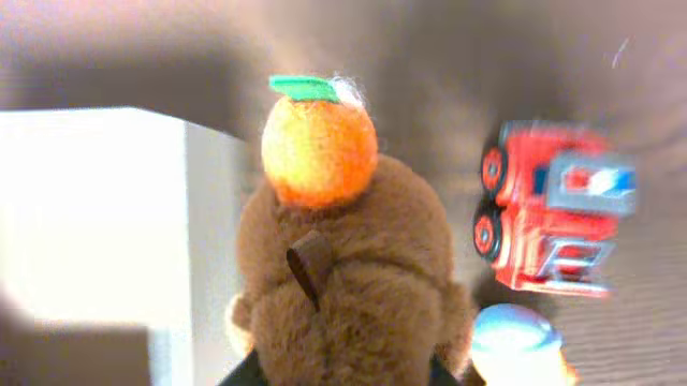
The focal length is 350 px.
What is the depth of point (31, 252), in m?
0.257
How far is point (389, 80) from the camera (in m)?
0.244
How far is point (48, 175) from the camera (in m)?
0.255
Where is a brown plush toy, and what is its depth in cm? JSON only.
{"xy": [390, 323], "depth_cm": 6.2}
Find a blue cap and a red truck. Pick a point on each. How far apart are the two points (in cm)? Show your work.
Blue cap: pixel (513, 330), depth ≈ 20.0 cm
Red truck: pixel (556, 180), depth ≈ 17.6 cm
Offset in the image plane ≈ 8.7 cm
Depth offset = 20.0 − 17.6 = 2.4 cm
Total distance = √(offset in the image plane² + depth offset²) = √(8.7² + 2.4²) = 9.0 cm
